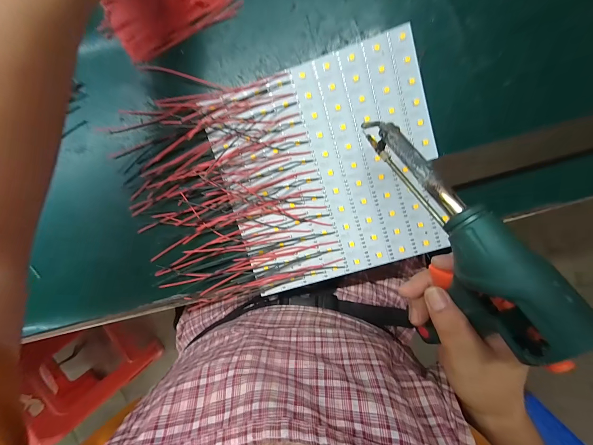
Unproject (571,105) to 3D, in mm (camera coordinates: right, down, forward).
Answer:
(241, -103, 224)

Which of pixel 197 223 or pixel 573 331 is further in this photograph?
pixel 197 223

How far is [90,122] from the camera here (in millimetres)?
275

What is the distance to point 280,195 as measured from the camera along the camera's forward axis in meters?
0.267

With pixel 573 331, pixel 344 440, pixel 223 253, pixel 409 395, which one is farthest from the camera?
pixel 223 253

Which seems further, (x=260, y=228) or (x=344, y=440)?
(x=260, y=228)

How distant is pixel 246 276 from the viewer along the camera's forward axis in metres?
0.282

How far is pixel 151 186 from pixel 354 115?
22.7cm

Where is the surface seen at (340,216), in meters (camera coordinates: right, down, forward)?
(0.046, -0.006, 0.266)

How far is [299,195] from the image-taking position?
267 mm

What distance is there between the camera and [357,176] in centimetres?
25.9

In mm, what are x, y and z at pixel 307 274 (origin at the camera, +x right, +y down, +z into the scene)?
(12, 56, 277)

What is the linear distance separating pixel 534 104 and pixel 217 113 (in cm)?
29.8

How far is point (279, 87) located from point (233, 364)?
0.248 metres

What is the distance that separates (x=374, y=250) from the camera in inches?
10.50

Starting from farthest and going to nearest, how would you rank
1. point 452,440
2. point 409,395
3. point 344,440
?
point 409,395
point 452,440
point 344,440

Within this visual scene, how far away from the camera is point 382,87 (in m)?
0.242

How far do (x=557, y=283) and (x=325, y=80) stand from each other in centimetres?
22.9

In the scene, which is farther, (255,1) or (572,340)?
(255,1)

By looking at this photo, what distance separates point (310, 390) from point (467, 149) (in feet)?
0.810

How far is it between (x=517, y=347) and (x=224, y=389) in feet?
0.593

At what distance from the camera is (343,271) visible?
0.273 metres

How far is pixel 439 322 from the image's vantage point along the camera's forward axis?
0.597ft
